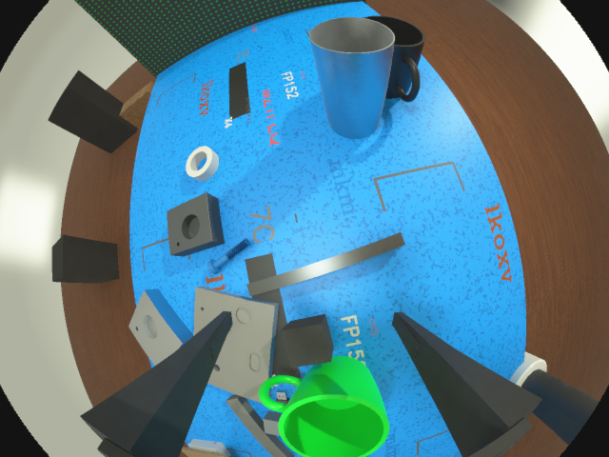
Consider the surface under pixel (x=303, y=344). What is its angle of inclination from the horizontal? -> 0°
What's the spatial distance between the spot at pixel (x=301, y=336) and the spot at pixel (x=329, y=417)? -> 12.3 centimeters
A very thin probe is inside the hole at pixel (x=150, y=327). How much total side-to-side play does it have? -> 3.7 centimeters
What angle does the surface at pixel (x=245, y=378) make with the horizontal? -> 0°
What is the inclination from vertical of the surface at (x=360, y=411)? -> 6°
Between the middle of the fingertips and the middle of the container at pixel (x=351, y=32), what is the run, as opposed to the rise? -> 23.1 centimeters
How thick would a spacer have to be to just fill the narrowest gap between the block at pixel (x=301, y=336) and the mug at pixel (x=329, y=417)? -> 0.8 centimeters
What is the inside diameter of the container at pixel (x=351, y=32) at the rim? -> 7.4 centimeters
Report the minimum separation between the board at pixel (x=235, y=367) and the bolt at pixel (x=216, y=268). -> 2.2 centimeters
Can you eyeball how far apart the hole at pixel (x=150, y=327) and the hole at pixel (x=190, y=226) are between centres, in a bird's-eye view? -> 17.2 centimeters
